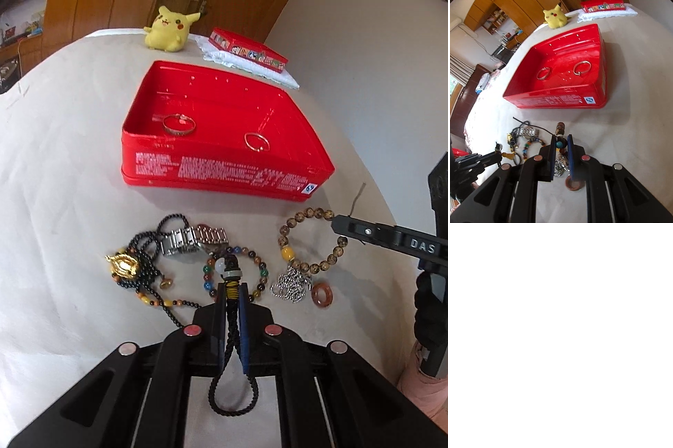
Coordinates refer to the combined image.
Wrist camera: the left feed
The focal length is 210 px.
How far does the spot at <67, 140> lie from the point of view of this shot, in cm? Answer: 20.8
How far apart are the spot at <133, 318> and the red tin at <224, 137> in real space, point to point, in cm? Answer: 26.6
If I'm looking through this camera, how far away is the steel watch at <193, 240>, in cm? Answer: 18.2
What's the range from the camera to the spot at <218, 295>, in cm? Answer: 10.6
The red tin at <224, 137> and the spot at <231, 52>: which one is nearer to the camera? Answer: red tin at <224, 137>
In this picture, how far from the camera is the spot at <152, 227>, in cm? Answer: 19.4
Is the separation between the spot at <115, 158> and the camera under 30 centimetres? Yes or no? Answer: Yes
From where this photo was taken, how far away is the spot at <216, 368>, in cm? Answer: 6.3
